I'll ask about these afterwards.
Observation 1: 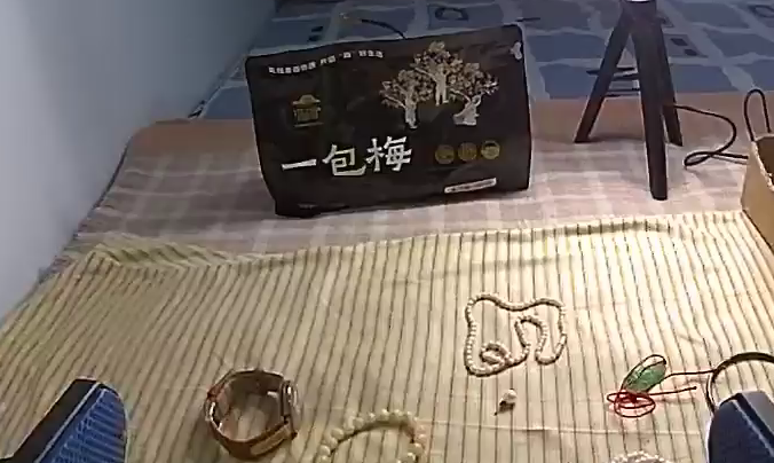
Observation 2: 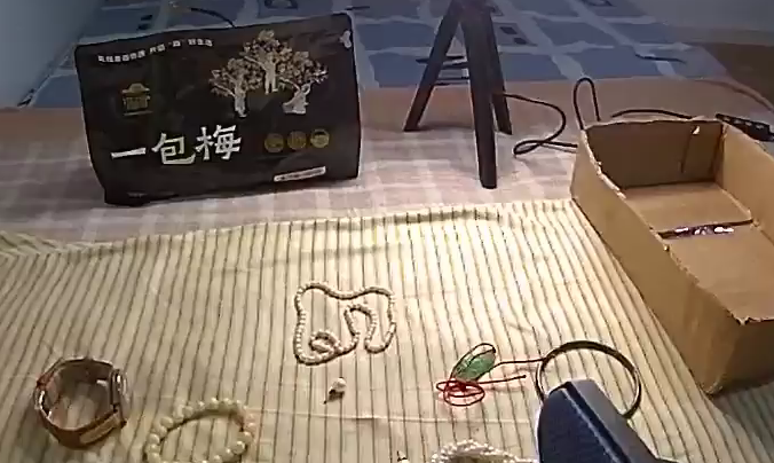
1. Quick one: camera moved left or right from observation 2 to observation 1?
Left.
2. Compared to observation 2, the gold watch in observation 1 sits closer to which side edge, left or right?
Right.
